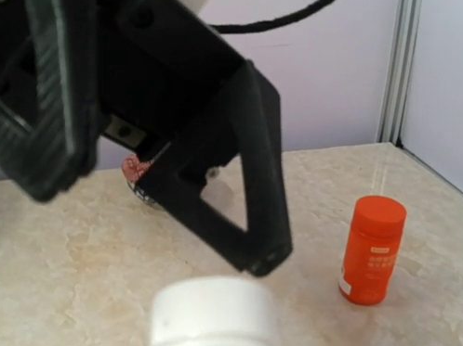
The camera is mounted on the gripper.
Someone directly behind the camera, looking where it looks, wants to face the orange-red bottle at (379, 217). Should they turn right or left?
Right

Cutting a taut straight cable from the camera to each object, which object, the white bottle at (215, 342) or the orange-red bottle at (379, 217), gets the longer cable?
The orange-red bottle

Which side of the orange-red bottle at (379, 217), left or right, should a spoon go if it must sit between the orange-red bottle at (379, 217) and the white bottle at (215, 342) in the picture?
Left

